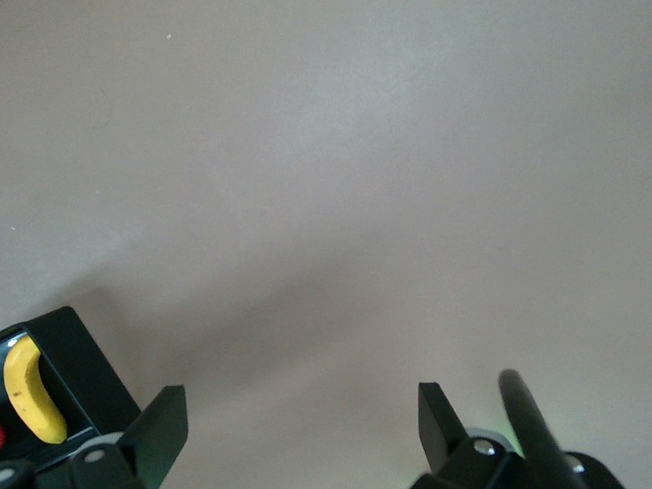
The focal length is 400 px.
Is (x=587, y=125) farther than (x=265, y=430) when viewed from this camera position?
No

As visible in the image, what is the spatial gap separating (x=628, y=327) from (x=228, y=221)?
2.087 ft

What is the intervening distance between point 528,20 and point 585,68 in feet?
0.339

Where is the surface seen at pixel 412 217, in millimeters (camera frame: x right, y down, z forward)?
(121, -42, 574)

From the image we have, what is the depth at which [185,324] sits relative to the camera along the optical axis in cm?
60.6

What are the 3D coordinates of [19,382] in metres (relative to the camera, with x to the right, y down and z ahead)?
(-0.436, 0.193, 0.552)

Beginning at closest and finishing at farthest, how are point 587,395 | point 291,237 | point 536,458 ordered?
point 536,458 < point 291,237 < point 587,395

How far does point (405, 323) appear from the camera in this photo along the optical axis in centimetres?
60.7

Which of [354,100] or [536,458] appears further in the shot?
[354,100]

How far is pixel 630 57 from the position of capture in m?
0.532

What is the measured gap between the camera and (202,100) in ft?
1.773

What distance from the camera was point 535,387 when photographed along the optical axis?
63.0cm

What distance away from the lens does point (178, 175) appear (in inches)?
22.06

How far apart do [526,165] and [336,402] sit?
0.462m

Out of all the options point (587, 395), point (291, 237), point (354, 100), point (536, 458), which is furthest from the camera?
point (587, 395)

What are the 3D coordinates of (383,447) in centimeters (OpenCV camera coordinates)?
(9.1, 33.5, 65.1)

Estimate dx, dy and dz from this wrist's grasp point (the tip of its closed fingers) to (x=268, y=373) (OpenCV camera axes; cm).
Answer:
(-8.4, 14.2, 45.9)

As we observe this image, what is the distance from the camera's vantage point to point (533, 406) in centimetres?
11.4

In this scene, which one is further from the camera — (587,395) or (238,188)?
(587,395)

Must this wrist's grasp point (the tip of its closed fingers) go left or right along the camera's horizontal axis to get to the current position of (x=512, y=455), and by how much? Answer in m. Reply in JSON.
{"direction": "right", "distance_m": 0.062}

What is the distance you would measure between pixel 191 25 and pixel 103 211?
11.30 inches

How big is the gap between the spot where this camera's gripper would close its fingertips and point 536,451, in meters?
0.091

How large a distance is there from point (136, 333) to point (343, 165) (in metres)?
0.410

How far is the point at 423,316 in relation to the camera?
60.5 centimetres

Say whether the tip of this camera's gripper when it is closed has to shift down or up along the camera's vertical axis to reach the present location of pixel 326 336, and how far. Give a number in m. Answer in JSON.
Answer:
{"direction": "down", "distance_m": 0.080}

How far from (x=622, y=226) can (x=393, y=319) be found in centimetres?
36.6

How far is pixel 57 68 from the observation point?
0.531 meters
